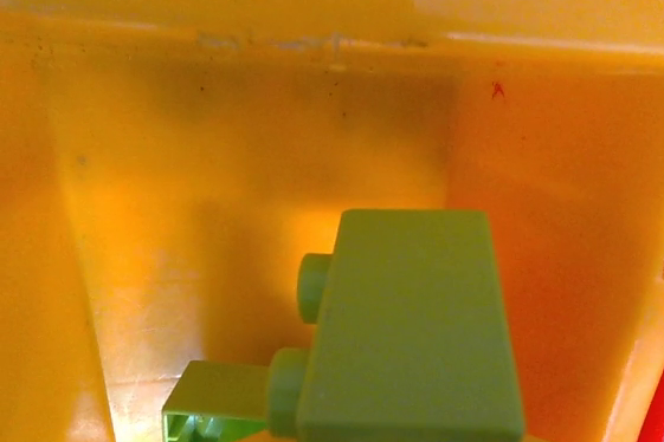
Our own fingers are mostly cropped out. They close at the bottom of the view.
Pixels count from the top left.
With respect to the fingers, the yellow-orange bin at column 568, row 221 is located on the right.
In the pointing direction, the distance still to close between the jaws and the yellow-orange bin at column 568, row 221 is 0.009 metres.
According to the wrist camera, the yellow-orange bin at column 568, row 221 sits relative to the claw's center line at 0.043 metres up.
